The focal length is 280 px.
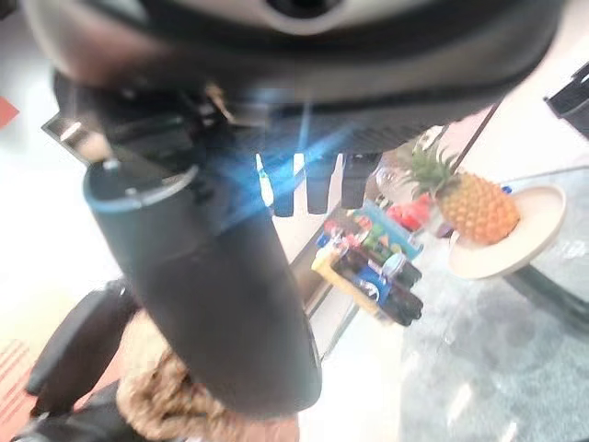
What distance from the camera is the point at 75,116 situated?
0.168 ft

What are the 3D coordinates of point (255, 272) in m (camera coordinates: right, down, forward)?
(-0.009, 0.010, 0.064)

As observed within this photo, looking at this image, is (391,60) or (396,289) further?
(396,289)

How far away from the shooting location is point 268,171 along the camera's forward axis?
127mm

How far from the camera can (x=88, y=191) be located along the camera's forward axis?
5.2cm

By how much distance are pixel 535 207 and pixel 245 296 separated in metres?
0.493

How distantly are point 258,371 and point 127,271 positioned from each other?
4.4 cm

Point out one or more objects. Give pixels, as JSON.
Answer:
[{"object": "pineapple", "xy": [474, 203]}, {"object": "pale plate", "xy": [524, 250]}]

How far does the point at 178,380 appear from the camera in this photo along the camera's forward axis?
15.2cm

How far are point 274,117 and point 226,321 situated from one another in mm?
48

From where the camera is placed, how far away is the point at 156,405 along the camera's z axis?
146mm

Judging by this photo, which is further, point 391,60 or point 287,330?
point 287,330

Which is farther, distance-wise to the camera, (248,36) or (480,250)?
(480,250)

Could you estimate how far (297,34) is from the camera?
0.139 feet

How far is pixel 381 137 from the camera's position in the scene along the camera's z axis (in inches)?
2.79

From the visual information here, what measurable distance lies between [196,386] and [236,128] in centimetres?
15.5

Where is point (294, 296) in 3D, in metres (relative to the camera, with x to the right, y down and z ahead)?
(0.000, 0.019, 0.078)

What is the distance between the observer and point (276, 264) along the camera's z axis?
0.227ft
